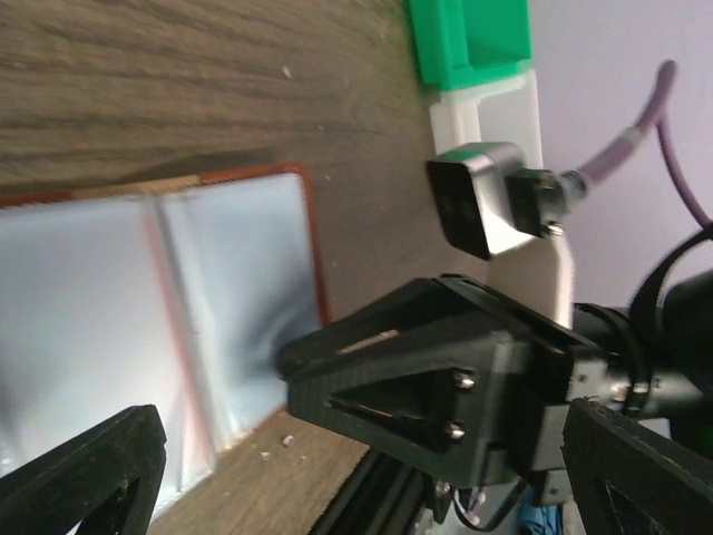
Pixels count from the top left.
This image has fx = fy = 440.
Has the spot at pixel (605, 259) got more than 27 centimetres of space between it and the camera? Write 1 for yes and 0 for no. 1
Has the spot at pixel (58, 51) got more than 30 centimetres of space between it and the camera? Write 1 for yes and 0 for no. 0
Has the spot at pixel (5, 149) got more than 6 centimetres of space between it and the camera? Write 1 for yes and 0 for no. 1
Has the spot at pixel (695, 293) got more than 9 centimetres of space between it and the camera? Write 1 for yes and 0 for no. 1
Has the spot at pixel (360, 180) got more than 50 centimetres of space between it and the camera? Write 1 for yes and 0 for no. 0
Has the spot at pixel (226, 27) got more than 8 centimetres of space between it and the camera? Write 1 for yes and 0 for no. 1
